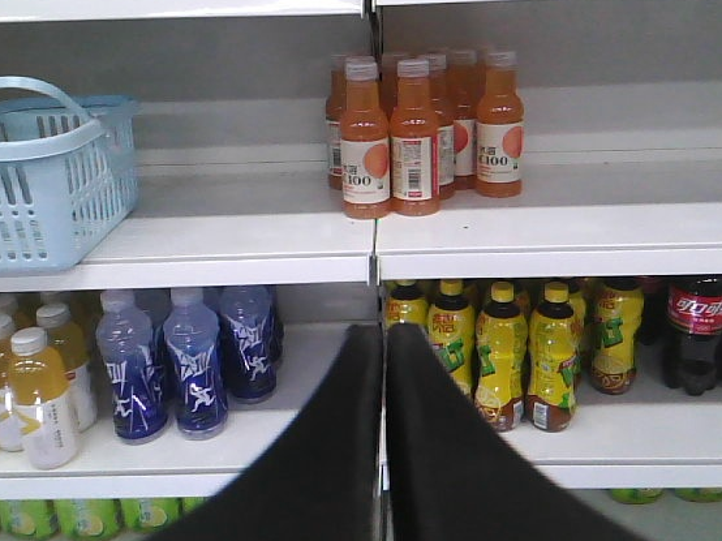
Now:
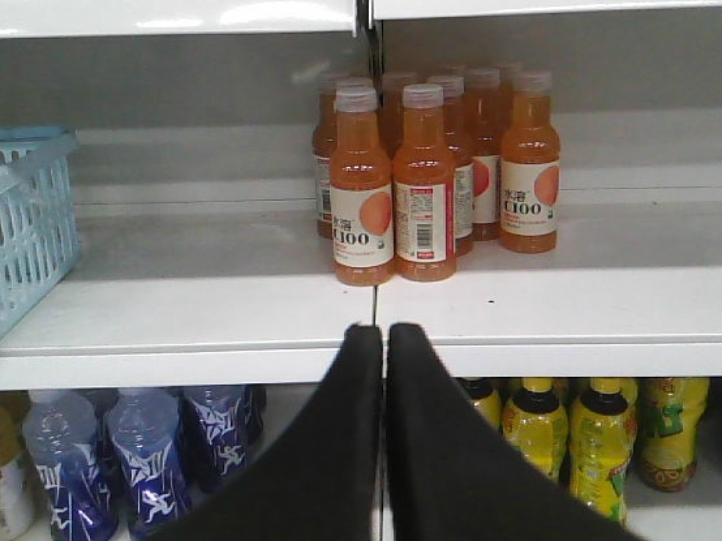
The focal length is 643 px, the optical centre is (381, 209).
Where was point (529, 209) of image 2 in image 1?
[498, 161]
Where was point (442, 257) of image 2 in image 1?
[428, 196]
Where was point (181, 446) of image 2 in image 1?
[220, 354]
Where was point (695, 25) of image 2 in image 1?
[636, 16]
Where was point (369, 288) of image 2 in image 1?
[371, 221]
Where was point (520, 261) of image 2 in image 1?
[491, 202]
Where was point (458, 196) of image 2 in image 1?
[441, 150]
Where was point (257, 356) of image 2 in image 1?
[287, 263]
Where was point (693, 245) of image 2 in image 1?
[631, 191]
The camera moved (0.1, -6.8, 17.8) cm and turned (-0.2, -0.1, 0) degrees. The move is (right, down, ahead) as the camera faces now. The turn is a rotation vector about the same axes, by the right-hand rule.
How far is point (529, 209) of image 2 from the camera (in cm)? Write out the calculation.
Same point in image 1: (498, 161)
Lens distortion: small
Corrected for the turn = (498, 161) rotated by (0.2, 0.1, 0) degrees = (499, 159)
Disparity in y = 159 - 209 = -50 px
Pixels from centre = 159 - 209 = -50 px
Depth = (focal length * move down - pixels from centre * move ahead) / disparity = (643 * (-6.8) - (-50) * 17.8) / (-50) = (-4372.4 - (-890)) / (-50) = -3482.4 / (-50) = 69.6 cm
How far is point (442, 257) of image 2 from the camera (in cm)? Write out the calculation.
Same point in image 1: (428, 196)
Lens distortion: small
Corrected for the turn = (428, 196) rotated by (0.2, 0.1, 0) degrees = (429, 194)
Disparity in y = 194 - 257 = -63 px
Pixels from centre = 194 - 209 = -15 px
Depth = (focal length * move down - pixels from centre * move ahead) / disparity = (643 * (-6.8) - (-15) * 17.8) / (-63) = (-4372.4 - (-267)) / (-63) = -4105.4 / (-63) = 65.2 cm
